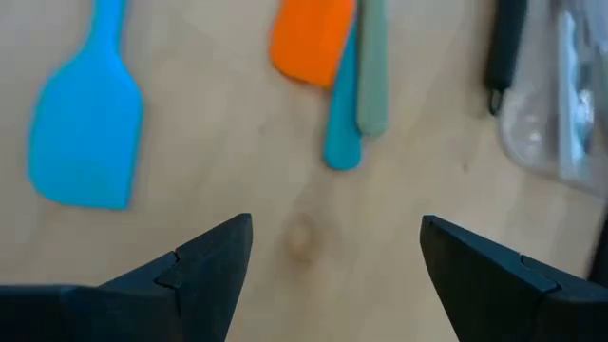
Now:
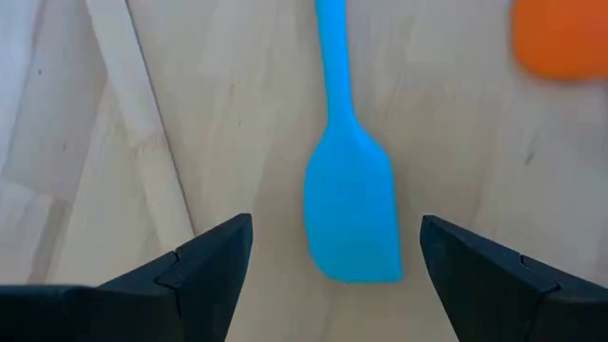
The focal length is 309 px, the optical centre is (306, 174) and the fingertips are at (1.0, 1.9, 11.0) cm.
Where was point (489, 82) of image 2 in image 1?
[244, 63]
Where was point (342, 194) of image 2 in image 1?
[82, 115]
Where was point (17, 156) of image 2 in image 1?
out of view
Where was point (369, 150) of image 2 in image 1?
[124, 86]
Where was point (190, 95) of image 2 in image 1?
out of view
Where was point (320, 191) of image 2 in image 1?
[57, 105]
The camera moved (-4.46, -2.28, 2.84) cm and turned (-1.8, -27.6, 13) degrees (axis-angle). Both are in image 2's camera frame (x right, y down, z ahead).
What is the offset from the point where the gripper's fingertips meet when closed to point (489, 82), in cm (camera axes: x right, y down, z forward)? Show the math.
In image 1: (244, 63)
Lens distortion: small
Corrected for the turn = (244, 63) rotated by (1.8, 27.6, -13) degrees = (369, 52)
Disparity in x = 369 - 489 = -120 px
Pixels from centre = 369 - 306 = 63 px
Depth = (focal length × move right - pixels from centre × move ahead) / disparity = (309 × (-4.46) - 63 × 2.84) / (-120) = (-1378.14 - 178.92) / (-120) = -1557.06 / (-120) = 13.0 cm
Right of the camera = (x - centre x) × depth / focal length = (489 - 306) × 13.0 / 309 = 7.7 cm
Down from the camera = (y - centre y) × depth / focal length = (82 - 174) × 13.0 / 309 = -3.9 cm
From the fingertips = (right, down, depth) - fingertips = (7.7, -3.9, 13.0) - (1.0, 1.9, 11.0) = (6.7, -5.8, 2.0) cm
Between the fingers? no
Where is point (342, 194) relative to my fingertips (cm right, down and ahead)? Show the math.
In image 1: (82, 115)
Lens distortion: small
Corrected for the turn = (82, 115) rotated by (1.8, 27.6, -13) degrees = (253, 144)
Disparity in x = 253 - 342 = -89 px
Pixels from centre = 253 - 306 = -53 px
Depth = (focal length × move right - pixels from centre × move ahead) / disparity = (309 × (-4.46) - (-53) × 2.84) / (-89) = (-1378.14 - (-150.52)) / (-89) = -1227.62 / (-89) = 13.8 cm
Right of the camera = (x - centre x) × depth / focal length = (342 - 306) × 13.8 / 309 = 1.6 cm
Down from the camera = (y - centre y) × depth / focal length = (194 - 174) × 13.8 / 309 = 0.9 cm
From the fingertips = (right, down, depth) - fingertips = (1.6, 0.9, 13.8) - (1.0, 1.9, 11.0) = (0.6, -1.0, 2.8) cm
Between the fingers? no
